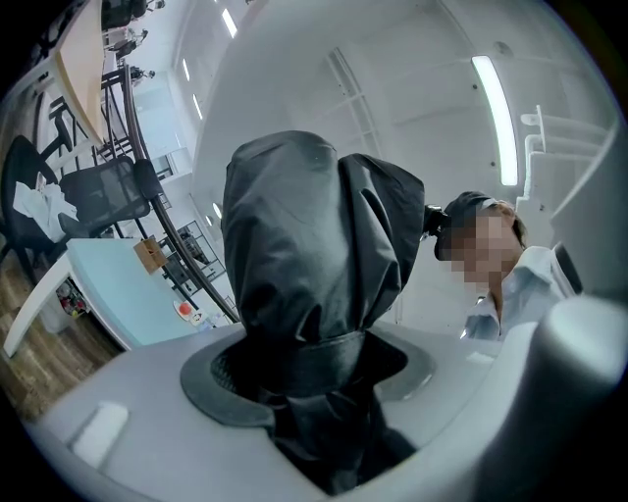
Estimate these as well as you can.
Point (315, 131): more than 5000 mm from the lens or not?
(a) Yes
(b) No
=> (b)
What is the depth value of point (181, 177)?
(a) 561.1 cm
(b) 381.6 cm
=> (b)
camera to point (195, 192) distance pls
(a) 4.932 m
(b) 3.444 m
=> (a)
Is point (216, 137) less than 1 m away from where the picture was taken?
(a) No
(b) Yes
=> (a)
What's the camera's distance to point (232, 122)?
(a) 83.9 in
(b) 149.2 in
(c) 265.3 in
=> (a)
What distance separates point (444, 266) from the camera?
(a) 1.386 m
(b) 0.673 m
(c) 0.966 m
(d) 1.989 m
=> (d)
